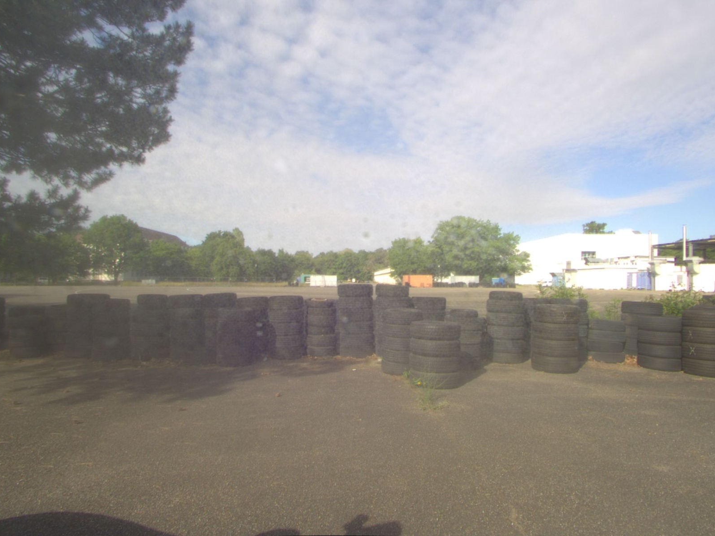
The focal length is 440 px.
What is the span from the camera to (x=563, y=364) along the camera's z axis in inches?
276

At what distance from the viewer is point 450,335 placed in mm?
5739

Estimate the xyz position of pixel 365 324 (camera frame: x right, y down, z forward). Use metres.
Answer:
(0.14, 0.99, 8.06)

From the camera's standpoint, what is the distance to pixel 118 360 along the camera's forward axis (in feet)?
25.3

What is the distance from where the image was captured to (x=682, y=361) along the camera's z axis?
25.3ft

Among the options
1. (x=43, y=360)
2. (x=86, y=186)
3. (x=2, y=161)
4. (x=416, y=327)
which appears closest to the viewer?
(x=416, y=327)

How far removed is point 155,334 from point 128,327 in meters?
0.63

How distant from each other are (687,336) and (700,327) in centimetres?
28

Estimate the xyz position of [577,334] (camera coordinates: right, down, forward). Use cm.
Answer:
(340, 100, 702)

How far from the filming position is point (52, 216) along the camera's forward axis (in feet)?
35.8

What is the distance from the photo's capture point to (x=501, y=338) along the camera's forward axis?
305 inches

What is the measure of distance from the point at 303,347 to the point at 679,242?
76227 millimetres

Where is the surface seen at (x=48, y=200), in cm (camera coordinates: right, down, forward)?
(-815, -171, 1110)

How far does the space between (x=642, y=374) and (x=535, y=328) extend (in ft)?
5.67

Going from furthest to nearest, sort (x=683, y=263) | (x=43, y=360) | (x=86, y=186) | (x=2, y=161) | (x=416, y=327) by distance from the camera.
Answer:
(x=683, y=263) > (x=2, y=161) > (x=86, y=186) > (x=43, y=360) > (x=416, y=327)

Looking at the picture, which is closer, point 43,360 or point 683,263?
point 43,360

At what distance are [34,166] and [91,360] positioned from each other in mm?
7026

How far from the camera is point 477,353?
7.12 meters

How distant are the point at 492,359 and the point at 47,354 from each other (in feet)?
27.5

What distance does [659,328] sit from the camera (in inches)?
305

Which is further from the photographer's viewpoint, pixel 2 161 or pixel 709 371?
pixel 2 161

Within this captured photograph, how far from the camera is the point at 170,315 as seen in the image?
811 cm

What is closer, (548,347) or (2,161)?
(548,347)
